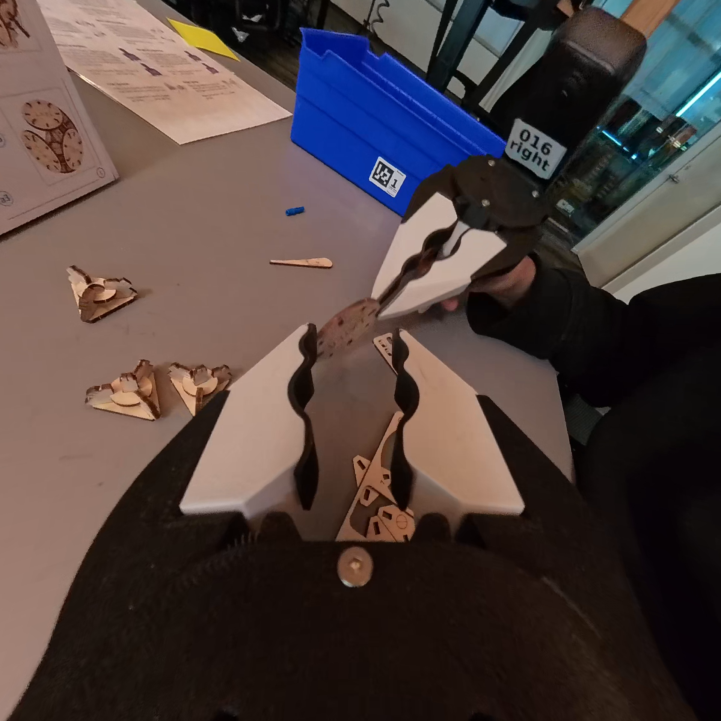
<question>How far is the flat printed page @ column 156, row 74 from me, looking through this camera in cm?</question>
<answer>Depth: 33.8 cm.</answer>
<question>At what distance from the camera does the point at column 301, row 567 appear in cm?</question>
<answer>Around 5.0 cm.</answer>
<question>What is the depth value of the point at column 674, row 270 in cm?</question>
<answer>The depth is 219.8 cm.</answer>
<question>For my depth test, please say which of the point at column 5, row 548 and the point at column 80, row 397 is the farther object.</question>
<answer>The point at column 80, row 397 is the more distant one.</answer>
